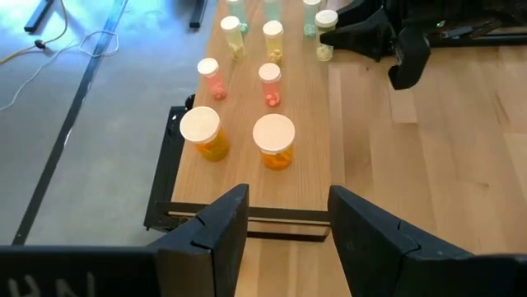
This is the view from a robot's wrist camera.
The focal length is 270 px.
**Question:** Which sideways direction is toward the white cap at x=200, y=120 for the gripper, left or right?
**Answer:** Left

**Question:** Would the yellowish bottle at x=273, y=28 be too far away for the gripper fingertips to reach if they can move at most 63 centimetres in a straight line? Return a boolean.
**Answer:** False

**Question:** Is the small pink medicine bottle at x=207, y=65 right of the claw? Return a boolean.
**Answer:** False

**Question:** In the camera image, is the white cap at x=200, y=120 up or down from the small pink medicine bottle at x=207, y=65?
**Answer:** Down

